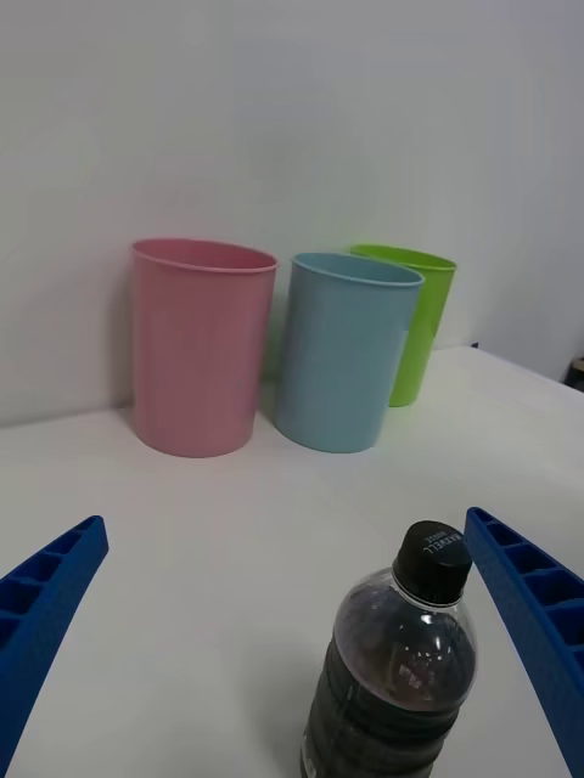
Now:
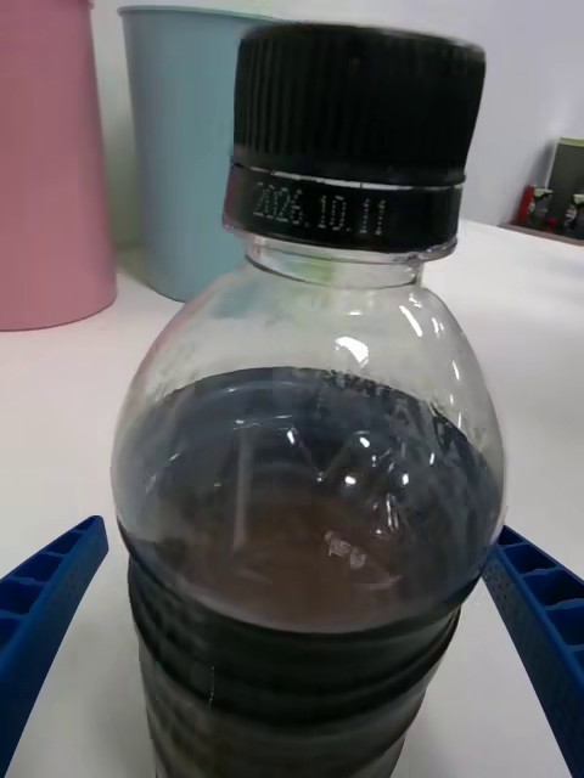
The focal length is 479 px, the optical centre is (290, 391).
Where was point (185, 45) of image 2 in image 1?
[334, 295]
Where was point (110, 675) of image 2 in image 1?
[270, 716]
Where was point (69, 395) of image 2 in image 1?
[230, 520]
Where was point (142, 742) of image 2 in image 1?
[289, 756]
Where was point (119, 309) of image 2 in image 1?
[255, 445]
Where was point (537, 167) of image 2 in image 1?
out of view
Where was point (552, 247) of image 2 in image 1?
out of view
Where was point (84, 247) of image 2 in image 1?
[243, 406]
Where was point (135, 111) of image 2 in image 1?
[290, 318]
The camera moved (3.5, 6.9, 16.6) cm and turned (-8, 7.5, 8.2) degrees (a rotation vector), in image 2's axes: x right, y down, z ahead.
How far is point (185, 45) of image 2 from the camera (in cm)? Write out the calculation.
Same point in image 1: (334, 295)
Lens distortion: small
With the camera's turn undone = (334, 295) rotated by (8, -7.5, -8.2) degrees = (252, 222)
Shift in y = 222 - 45 = 177 px
Pixels from centre = 222 - 391 = -169 px
Depth = (focal length × move down - pixels from centre × move ahead) / shift = (479 × 6.9 - (-169) × 16.6) / 177 = (3305.1 - (-2805.4)) / 177 = 6110.5 / 177 = 34.5 cm
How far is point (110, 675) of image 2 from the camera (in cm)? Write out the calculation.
Same point in image 1: (270, 716)
Lens distortion: small
With the camera's turn undone = (270, 716) rotated by (8, -7.5, -8.2) degrees = (250, 632)
Shift in x = 250 - 110 = 140 px
Pixels from centre = 250 - 290 = -40 px
Depth = (focal length × move right - pixels from centre × move ahead) / shift = (479 × 3.5 - (-40) × 16.6) / 140 = (1676.5 - (-664)) / 140 = 2340.5 / 140 = 16.7 cm
